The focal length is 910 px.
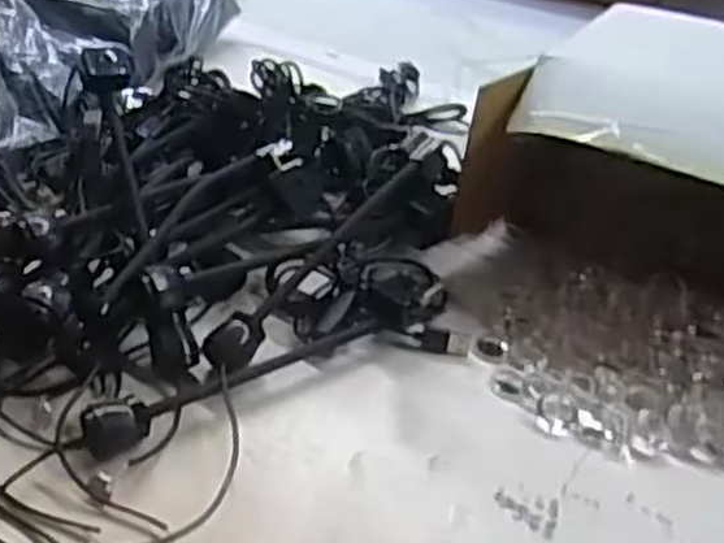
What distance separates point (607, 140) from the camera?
0.554 meters

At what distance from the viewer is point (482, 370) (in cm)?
56.2

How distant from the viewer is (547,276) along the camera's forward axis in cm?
63.3

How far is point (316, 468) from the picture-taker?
488mm

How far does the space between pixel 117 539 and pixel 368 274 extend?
0.773 feet

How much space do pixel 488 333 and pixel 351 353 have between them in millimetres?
81

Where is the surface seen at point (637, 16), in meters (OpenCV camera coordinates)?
(0.185, -0.182, 0.693)

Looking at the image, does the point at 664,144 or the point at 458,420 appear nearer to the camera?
the point at 458,420

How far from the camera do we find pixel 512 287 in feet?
2.031

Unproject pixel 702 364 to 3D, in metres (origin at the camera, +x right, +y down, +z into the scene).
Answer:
(0.176, 0.047, 0.566)

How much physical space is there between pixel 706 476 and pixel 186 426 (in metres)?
0.259

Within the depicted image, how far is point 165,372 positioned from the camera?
51.8 centimetres

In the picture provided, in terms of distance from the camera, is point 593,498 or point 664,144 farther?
point 664,144

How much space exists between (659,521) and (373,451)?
0.437 feet

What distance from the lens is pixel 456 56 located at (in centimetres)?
90.0

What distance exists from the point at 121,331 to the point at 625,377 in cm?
27.9

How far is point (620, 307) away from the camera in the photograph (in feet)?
1.984

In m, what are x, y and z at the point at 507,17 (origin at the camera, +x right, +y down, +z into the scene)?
(0.140, -0.262, 0.971)

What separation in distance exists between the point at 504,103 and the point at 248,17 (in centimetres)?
43.8

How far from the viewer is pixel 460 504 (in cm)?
48.6
